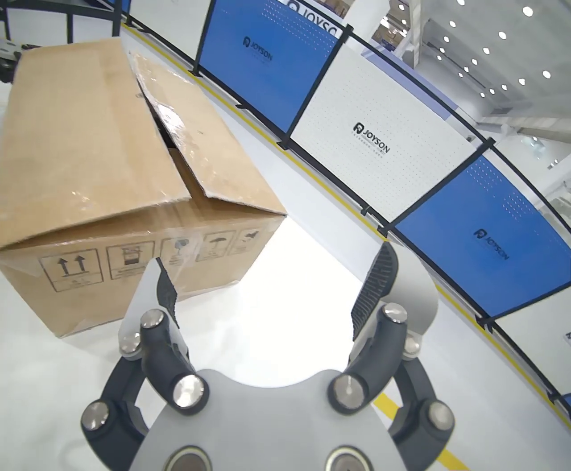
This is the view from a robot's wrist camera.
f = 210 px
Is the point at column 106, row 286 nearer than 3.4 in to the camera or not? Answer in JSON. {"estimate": false}
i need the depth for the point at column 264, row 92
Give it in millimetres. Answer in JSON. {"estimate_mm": 2290}
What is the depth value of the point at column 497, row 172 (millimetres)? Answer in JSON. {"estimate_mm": 1709}
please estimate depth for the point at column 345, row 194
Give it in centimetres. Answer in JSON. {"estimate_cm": 240.3}
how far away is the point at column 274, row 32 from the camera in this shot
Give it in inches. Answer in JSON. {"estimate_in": 77.0}
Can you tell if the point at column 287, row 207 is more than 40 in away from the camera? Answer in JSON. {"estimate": true}
